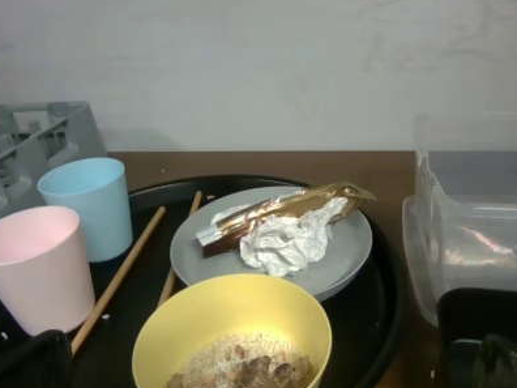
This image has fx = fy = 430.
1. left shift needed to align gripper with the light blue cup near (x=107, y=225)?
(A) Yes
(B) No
A
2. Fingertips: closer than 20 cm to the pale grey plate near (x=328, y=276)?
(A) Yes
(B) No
B
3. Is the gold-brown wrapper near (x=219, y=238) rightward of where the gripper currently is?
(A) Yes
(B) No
B
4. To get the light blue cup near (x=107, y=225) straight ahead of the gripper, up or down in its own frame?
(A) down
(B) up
A
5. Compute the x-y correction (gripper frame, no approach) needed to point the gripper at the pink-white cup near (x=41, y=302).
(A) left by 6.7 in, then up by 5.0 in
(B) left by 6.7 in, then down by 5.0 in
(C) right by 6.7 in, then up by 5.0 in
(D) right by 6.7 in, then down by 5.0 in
B
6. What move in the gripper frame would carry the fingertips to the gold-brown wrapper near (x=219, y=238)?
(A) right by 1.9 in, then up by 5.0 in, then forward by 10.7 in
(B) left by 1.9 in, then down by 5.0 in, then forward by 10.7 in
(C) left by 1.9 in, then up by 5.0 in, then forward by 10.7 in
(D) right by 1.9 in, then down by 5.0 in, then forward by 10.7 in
B
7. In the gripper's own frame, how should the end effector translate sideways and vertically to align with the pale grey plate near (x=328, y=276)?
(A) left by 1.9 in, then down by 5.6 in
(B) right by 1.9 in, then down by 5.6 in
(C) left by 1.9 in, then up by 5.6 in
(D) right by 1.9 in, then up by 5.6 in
B
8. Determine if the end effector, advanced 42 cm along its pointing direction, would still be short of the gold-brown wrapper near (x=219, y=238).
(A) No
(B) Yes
A
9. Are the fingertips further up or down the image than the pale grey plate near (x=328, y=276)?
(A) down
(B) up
A
